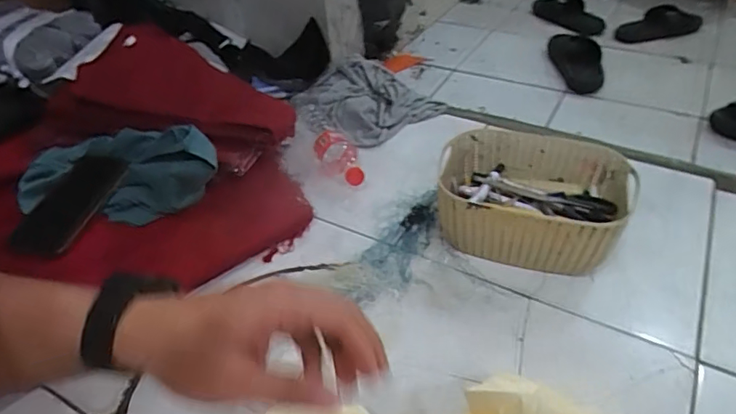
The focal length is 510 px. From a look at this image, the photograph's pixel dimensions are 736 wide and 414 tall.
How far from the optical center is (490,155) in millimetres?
796

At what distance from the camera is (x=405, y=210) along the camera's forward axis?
79.3cm

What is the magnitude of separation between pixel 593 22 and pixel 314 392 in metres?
1.735

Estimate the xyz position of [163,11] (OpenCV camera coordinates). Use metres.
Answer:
(-0.413, -0.395, 1.032)

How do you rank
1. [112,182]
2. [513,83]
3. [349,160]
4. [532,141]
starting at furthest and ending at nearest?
[513,83] > [349,160] > [532,141] > [112,182]

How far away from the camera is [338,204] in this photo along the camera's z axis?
0.820 meters

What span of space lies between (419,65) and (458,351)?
3.229 feet

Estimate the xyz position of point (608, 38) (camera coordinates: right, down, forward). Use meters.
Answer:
(0.686, -0.481, 1.445)

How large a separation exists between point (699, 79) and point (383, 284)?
1058 millimetres

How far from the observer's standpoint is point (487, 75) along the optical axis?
138.1cm

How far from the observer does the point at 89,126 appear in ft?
2.483

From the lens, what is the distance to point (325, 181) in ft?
2.939

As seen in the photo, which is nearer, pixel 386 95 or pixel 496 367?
pixel 496 367

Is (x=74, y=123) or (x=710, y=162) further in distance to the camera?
(x=710, y=162)

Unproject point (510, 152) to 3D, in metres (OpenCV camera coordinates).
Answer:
(0.221, -0.084, 0.786)

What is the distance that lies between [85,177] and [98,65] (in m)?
0.209

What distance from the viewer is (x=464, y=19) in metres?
1.893

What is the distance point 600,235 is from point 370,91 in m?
0.586

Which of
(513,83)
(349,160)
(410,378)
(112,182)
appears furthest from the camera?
(513,83)

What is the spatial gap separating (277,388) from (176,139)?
0.447 meters

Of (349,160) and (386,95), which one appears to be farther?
(386,95)

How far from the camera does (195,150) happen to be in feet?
2.029

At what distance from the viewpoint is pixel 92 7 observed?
3.378 feet
